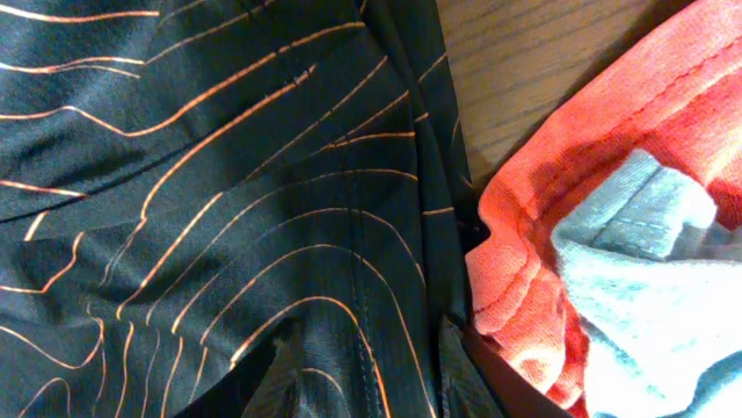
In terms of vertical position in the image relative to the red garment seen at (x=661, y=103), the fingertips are further down.
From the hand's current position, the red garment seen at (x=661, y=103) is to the right.
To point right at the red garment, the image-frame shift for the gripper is up.
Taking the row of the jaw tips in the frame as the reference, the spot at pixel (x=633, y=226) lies above it.
